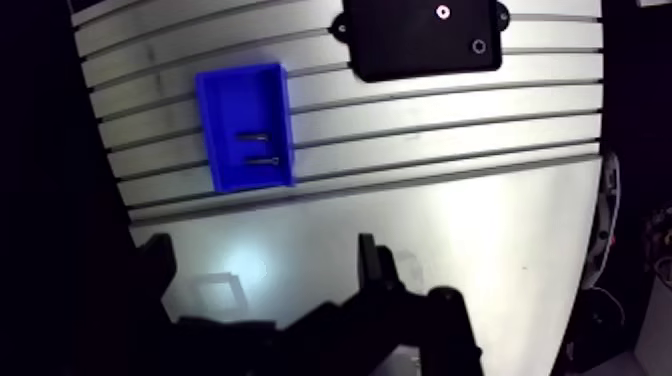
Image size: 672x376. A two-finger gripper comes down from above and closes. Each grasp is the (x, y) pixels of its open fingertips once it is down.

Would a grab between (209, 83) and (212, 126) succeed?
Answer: No

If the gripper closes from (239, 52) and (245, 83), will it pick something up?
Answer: Yes

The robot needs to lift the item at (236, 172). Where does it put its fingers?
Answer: [[193, 94], [228, 115]]

